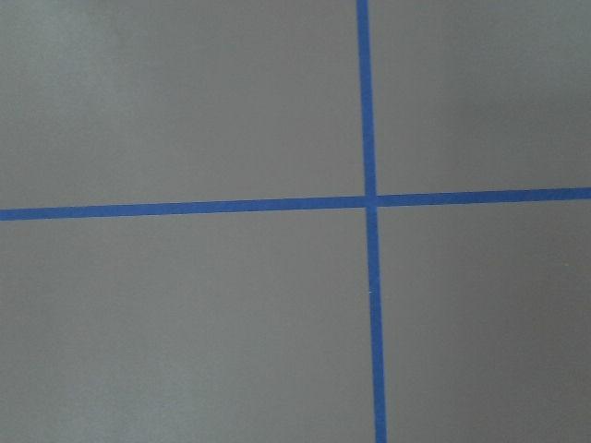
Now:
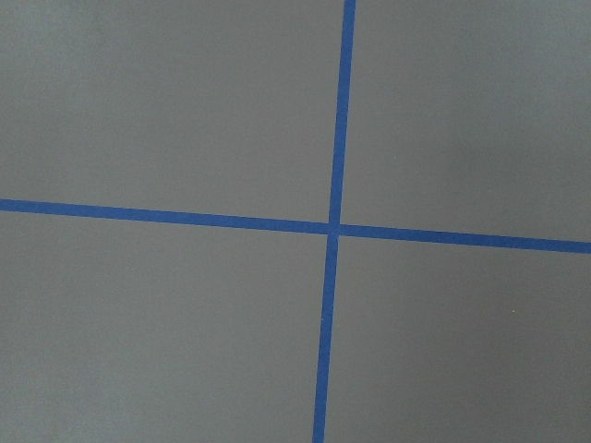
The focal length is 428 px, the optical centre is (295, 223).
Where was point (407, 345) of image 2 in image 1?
[457, 309]
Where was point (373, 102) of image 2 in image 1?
[397, 69]
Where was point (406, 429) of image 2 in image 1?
[464, 391]
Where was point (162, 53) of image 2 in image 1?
[181, 47]
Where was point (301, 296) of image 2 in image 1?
[345, 271]
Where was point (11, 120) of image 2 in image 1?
[46, 131]
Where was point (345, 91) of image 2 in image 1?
[368, 62]
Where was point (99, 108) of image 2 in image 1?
[127, 109]
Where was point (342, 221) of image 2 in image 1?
[378, 193]
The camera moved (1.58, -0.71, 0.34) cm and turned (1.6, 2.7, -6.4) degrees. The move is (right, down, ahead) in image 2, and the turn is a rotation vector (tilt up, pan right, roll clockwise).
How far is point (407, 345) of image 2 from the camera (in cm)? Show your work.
In image 1: (457, 309)
Lens distortion: small
Corrected for the turn = (457, 309) rotated by (-1.6, -2.7, 6.4) degrees = (424, 336)
Parallax in x = 424 − 407 = 17 px
Pixels from centre = 424 − 295 = 129 px
Depth = (focal length × move right − pixels from centre × move ahead) / parallax = (428 × 1.58 − 129 × 0.34) / 17 = (676.24 − 43.86) / 17 = 632.38 / 17 = 37.2 cm
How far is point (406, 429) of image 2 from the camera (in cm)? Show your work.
In image 1: (464, 391)
Lens distortion: small
Corrected for the turn = (464, 391) rotated by (-1.6, -2.7, 6.4) degrees = (423, 419)
Parallax in x = 423 − 406 = 17 px
Pixels from centre = 423 − 295 = 128 px
Depth = (focal length × move right − pixels from centre × move ahead) / parallax = (428 × 1.58 − 128 × 0.34) / 17 = (676.24 − 43.52) / 17 = 632.72 / 17 = 37.2 cm
